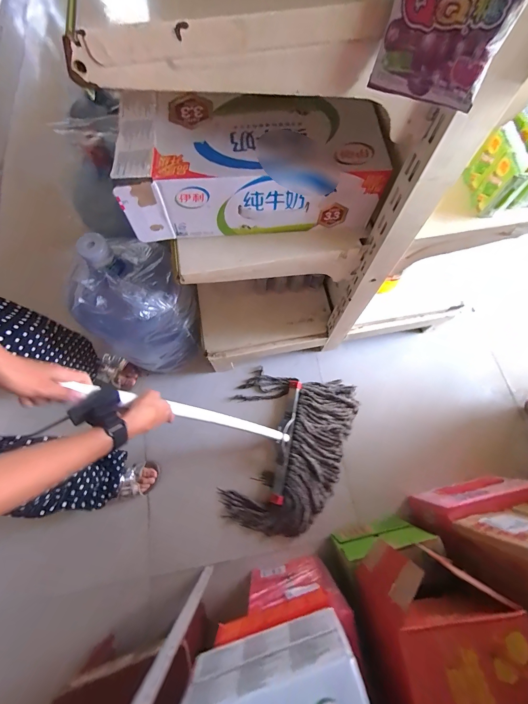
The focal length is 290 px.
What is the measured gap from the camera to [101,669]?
63.8 cm

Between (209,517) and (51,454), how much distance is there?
0.809 metres

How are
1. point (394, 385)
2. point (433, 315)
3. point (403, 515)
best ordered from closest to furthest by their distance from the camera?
point (403, 515) < point (433, 315) < point (394, 385)

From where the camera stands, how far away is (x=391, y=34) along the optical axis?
0.227 meters

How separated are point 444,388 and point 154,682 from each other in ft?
3.516

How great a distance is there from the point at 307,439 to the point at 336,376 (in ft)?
0.843

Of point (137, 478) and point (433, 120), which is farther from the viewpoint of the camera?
point (137, 478)

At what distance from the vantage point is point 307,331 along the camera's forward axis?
87.7cm

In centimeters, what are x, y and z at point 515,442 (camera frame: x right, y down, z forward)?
(81.9, 29.5, 94.0)

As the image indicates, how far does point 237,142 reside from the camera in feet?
1.428

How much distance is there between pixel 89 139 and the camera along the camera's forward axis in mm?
662

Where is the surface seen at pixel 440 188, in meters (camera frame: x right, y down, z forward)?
(0.229, -0.213, 0.375)

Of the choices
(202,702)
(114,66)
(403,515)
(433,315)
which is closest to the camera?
(114,66)

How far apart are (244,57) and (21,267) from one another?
1.731 m

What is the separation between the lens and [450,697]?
386 millimetres

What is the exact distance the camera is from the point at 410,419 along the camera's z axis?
40.37 inches

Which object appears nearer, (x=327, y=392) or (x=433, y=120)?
(x=433, y=120)

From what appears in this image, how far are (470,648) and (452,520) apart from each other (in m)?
0.302

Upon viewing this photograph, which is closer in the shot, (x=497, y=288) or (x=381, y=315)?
(x=381, y=315)

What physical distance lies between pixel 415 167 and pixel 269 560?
1019mm

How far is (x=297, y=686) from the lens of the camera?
0.318 m

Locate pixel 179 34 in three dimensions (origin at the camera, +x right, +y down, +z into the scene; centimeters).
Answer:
(-6.3, -23.6, 21.5)

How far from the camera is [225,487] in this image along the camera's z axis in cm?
89.0
